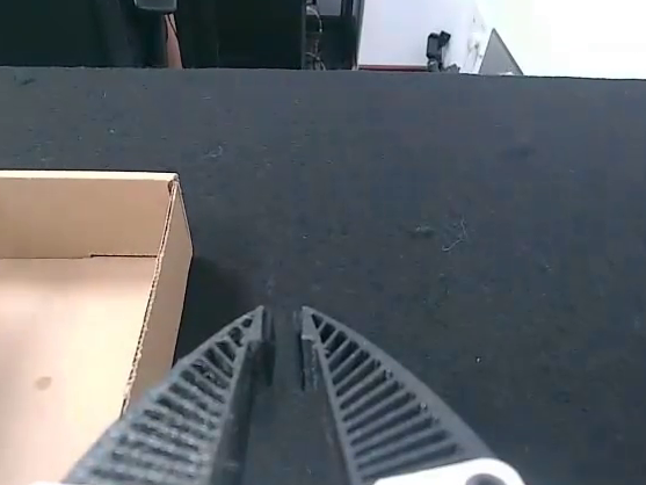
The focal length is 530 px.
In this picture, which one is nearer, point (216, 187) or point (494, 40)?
point (216, 187)

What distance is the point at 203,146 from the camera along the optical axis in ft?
1.131

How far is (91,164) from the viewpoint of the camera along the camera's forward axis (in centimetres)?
33.1

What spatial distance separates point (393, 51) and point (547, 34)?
0.781 m

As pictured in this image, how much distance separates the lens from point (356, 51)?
171.6 centimetres

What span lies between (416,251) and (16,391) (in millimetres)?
200

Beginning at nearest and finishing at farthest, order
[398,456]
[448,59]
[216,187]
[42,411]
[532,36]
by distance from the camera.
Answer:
[398,456]
[42,411]
[216,187]
[532,36]
[448,59]

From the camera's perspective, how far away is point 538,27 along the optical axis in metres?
1.017

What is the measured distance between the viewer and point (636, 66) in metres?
0.737

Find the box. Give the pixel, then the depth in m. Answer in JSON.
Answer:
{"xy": [172, 246], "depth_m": 0.227}

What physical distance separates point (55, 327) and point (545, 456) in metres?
0.221

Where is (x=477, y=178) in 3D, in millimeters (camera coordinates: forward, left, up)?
(327, -95, 40)

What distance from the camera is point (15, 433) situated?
0.692ft

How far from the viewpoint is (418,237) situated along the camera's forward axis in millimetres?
291

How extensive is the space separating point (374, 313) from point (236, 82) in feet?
0.753

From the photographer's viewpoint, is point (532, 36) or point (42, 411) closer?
point (42, 411)

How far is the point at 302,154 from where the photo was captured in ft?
1.117

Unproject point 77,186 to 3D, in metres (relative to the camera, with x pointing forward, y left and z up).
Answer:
(0.238, 0.111, 0.025)
